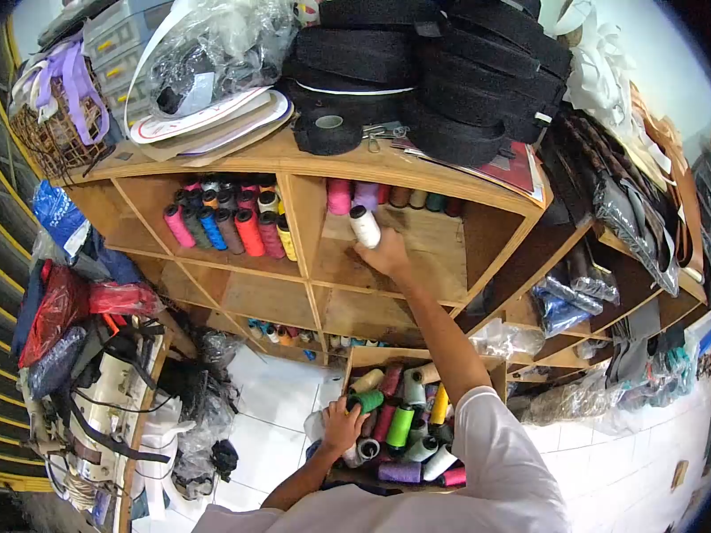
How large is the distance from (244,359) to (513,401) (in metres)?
1.597

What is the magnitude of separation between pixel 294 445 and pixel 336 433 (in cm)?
94.6

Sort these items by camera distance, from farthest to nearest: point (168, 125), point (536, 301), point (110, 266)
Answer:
point (110, 266)
point (536, 301)
point (168, 125)

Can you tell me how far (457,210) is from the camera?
2.024ft

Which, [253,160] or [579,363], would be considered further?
[579,363]

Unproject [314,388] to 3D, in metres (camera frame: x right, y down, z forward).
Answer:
(-0.218, 0.665, 1.383)

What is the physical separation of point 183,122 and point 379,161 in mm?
237

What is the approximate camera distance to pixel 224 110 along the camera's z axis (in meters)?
0.251

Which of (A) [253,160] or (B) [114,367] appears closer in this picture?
(A) [253,160]

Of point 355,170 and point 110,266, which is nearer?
point 355,170

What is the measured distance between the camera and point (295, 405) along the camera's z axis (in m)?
1.328

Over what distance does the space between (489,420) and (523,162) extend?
0.324m

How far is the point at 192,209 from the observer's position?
0.485 meters

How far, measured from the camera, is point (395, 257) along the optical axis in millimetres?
507

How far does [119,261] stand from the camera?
652mm

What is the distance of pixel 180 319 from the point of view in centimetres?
113.5

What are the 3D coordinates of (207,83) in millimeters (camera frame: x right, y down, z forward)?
(-164, -214, 227)

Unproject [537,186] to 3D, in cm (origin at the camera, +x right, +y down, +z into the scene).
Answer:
(22.4, -9.9, 27.2)

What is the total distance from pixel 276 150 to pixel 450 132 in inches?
8.04

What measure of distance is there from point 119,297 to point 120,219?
10.53 inches

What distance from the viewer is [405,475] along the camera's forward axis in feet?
1.682

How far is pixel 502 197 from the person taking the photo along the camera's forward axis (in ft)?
0.958

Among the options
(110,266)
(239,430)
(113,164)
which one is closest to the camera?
(113,164)
